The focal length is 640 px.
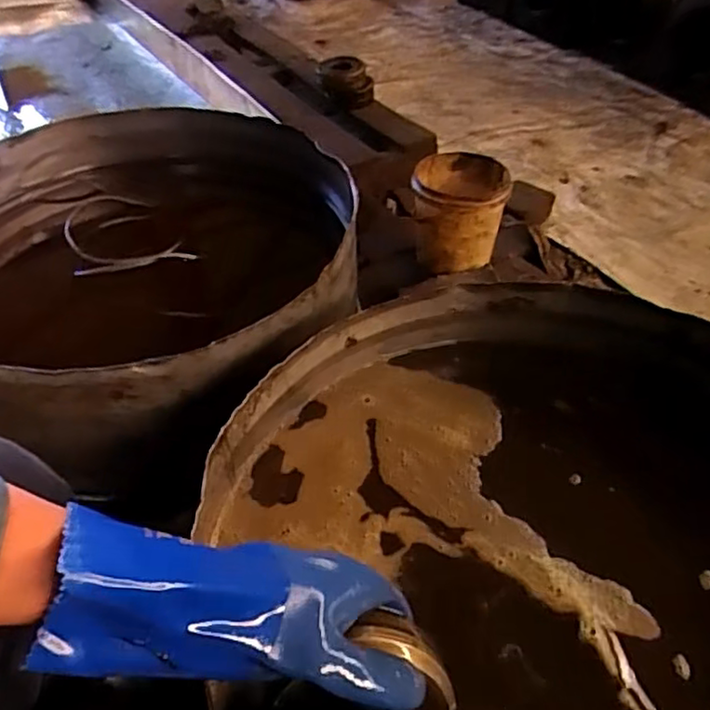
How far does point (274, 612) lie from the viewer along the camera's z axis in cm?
33.4

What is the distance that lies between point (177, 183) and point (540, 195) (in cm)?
63.4

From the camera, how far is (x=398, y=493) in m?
0.541

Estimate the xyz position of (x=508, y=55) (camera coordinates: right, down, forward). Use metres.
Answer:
(0.364, -0.709, 1.528)

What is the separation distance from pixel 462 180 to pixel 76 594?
2.928 ft

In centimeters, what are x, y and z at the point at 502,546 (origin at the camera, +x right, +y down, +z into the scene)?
(11.6, 15.1, 50.3)

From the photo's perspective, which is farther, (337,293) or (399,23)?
(399,23)

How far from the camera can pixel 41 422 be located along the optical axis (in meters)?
0.591

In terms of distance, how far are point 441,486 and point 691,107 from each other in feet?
3.917

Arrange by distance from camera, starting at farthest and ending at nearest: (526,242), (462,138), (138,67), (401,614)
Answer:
(138,67)
(462,138)
(526,242)
(401,614)

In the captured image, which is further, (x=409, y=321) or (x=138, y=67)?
(x=138, y=67)

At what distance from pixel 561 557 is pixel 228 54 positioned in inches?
58.12

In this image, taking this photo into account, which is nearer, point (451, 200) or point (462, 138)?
point (451, 200)

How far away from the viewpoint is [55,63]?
5.508 feet

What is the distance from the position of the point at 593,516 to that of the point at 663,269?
716 mm

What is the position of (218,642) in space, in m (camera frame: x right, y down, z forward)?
(-0.070, 0.147, 0.326)

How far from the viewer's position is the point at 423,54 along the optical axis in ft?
5.224

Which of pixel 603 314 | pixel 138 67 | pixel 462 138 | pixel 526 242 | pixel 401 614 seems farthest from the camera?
pixel 138 67

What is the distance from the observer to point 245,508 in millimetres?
532

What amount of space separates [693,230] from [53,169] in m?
1.071

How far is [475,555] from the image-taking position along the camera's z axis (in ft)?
1.648

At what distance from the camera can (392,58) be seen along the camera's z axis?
1606 mm

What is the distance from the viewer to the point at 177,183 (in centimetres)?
99.8
